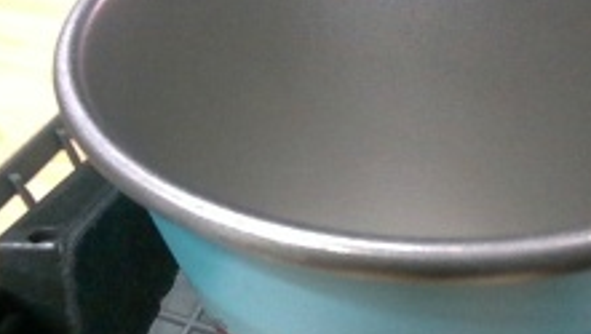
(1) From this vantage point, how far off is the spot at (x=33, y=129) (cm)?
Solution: 36.7 cm
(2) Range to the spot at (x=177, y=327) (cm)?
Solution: 22.1 cm
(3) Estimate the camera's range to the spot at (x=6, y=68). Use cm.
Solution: 42.5 cm
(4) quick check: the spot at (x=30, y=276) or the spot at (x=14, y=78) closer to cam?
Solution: The spot at (x=30, y=276)
